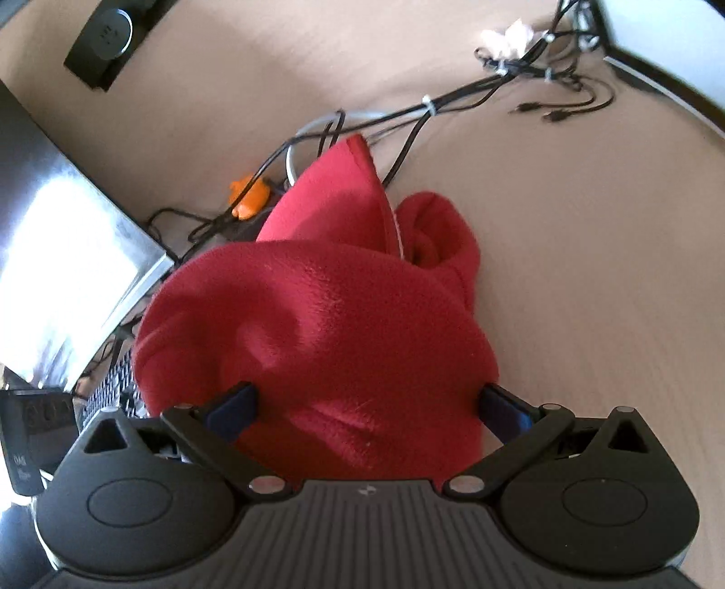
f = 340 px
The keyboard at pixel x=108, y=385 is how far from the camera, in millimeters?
About 437 millimeters.
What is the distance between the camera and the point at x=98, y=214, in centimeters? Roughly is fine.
About 27 centimeters.
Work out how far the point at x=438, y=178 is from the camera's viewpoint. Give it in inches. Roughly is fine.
About 11 inches.
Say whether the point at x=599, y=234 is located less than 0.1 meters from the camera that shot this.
No.
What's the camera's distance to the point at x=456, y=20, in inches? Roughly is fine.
About 9 inches.
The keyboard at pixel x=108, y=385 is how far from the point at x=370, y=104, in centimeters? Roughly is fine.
About 56 centimeters.
